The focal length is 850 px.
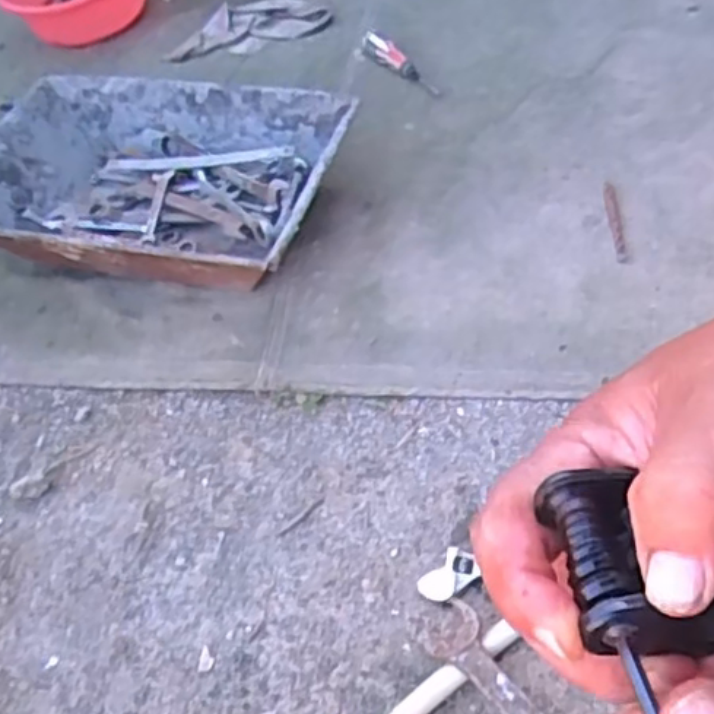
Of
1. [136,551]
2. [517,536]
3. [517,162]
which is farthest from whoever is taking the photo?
[517,162]

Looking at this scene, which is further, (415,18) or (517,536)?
(415,18)

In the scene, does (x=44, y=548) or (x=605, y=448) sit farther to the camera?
(x=44, y=548)

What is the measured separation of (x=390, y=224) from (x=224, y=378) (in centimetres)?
28.7

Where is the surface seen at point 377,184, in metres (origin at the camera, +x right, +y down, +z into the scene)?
(0.027, -0.215, 1.075)

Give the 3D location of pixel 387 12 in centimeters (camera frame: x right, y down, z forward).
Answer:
(4.9, -51.9, 131.1)

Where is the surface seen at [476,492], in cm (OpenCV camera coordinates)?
(11.7, 13.3, 81.4)

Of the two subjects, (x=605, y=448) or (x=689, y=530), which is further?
(x=605, y=448)

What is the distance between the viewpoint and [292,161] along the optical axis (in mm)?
1086

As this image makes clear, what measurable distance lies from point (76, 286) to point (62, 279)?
0.029 m

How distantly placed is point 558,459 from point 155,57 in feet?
4.306

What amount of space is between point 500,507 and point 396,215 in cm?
85.2

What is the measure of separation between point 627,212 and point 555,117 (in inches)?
9.24

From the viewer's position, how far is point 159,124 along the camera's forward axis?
1131mm

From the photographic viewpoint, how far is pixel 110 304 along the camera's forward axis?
3.322 ft

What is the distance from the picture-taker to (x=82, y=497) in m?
0.873

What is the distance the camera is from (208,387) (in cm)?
93.7

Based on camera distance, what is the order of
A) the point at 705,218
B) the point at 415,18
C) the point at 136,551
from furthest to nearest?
the point at 415,18 → the point at 705,218 → the point at 136,551

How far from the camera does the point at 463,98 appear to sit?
1177 mm

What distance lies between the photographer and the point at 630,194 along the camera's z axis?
100.8 centimetres

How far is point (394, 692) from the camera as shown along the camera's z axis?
27.83 inches

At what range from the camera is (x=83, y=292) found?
1037 millimetres

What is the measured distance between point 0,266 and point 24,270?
0.100ft
